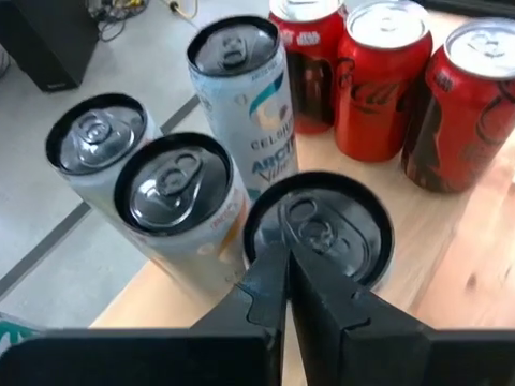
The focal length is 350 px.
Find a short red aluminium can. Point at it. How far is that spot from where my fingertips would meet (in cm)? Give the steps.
Where the fingertips would meet: at (287, 256), depth ≈ 11.0 cm
Short red aluminium can: at (484, 75), depth ≈ 19.4 cm
Ahead = object depth - fingertip depth = 19.4 - 11.0 = 8.4 cm
Right of the fingertips ≈ 11.9 cm
Down from the fingertips ≈ -8.7 cm
Straight-line distance = sqrt(ahead^2 + right^2 + down^2) = sqrt(8.4^2 + 11.9^2 + (-8.7)^2) = 17.0 cm
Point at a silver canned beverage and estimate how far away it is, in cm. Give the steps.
Location: (181, 194)
Edge pixels: (148, 247), (241, 180)
Apparent size = sqrt((241 - 148)^2 + (247 - 180)^2) = 115 px
Real size ≈ 4.7 cm
Distance from the camera = focal length * real size / apparent size = 350 * 4.7 / 115 = 14.3 cm
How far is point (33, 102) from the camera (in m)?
2.108
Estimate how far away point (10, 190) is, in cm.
175.9
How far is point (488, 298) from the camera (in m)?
0.374
